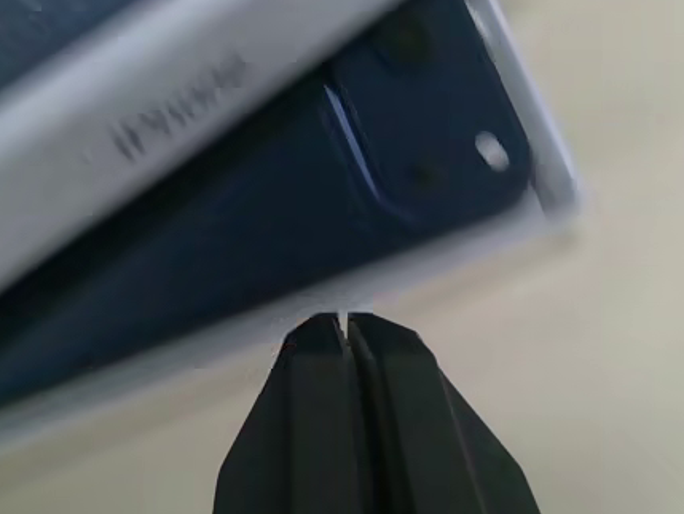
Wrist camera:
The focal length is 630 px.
- the spot at pixel (335, 395) depth value: 7 centimetres.
- more distant: the spot at pixel (241, 457) or the spot at pixel (294, 289): The spot at pixel (294, 289).
- sensor-to-spot at pixel (389, 355) distance: 8 centimetres.
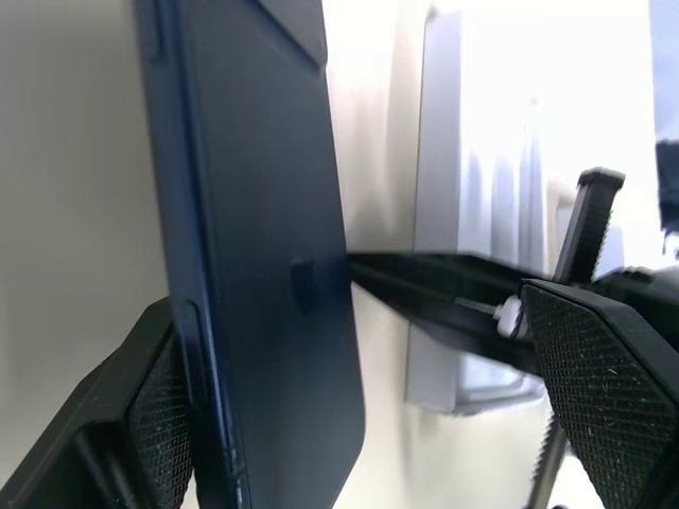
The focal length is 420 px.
- the spot at pixel (194, 434) depth value: 7 centimetres.
- more distant: the spot at pixel (406, 116) or the spot at pixel (197, 468): The spot at pixel (406, 116).
- sensor-to-spot at pixel (383, 24) distance: 17 centimetres.
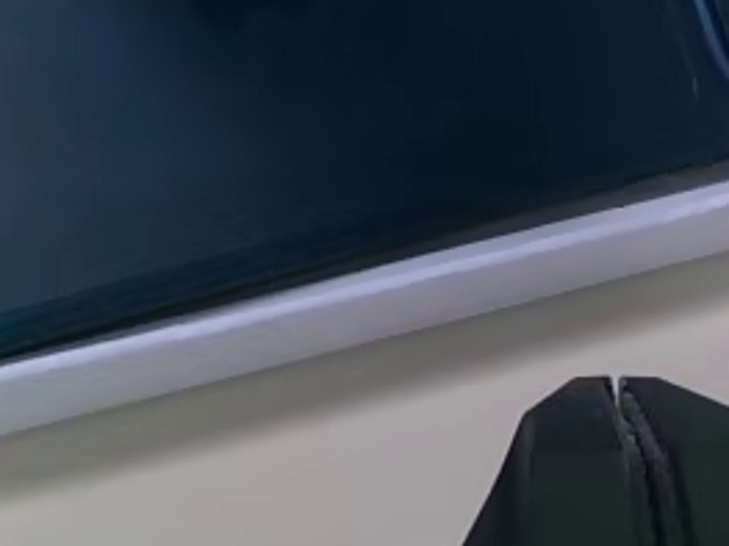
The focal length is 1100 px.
- the spot at pixel (101, 417) depth value: 16 centimetres.
- sensor-to-white box at (483, 273) distance: 15 centimetres.
